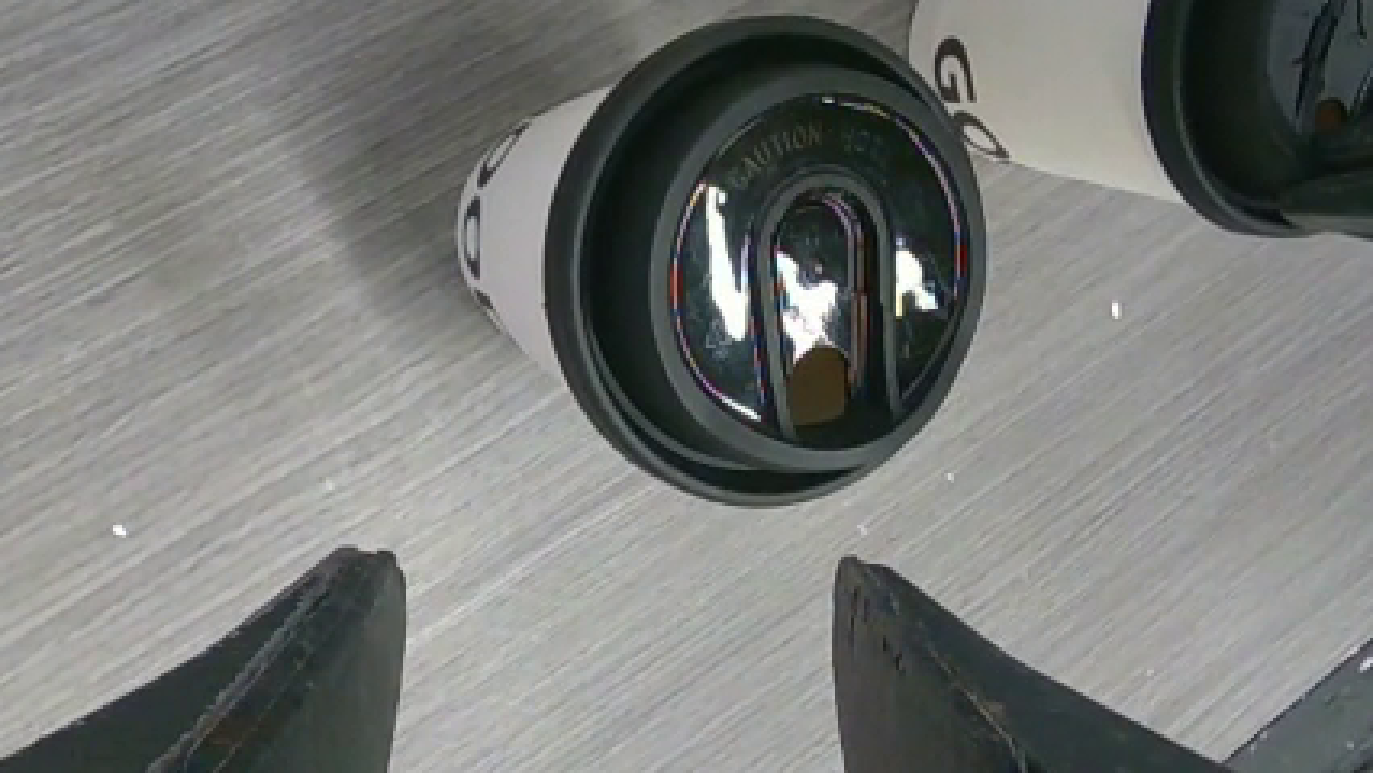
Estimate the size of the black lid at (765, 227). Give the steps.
Real size ≈ 8.5 cm
Endpoints: (765, 24), (765, 500)
Apparent size = 500 − 24 = 476 px
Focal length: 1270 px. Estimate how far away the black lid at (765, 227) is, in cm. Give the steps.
Depth = focal length × real size ÷ apparent size = 1270 × 8.5 ÷ 476 = 22.7 cm
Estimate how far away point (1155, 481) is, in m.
0.433
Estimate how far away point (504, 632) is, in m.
0.342
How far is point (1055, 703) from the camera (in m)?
0.097
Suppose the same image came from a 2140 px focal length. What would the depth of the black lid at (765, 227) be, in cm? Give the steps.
Depth = focal length × real size ÷ apparent size = 2140 × 8.5 ÷ 476 = 38.2 cm
